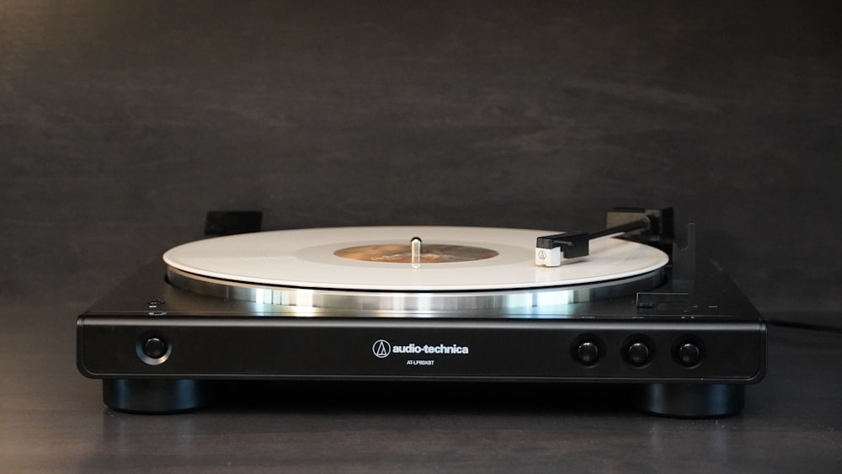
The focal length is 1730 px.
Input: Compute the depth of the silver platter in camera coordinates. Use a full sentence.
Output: The silver platter is at a depth of 94.3 cm.
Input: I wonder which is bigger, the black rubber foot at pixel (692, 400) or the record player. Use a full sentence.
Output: Comparing the real dimensions of the black rubber foot at pixel (692, 400) and the record player, the bigger is the record player.
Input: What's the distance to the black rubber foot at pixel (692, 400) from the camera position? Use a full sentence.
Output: Seen from the camera, the black rubber foot at pixel (692, 400) lies at a depth of 95.7 cm.
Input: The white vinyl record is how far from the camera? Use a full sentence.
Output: As far as I can tell, the white vinyl record is 101.4 cm from the camera.
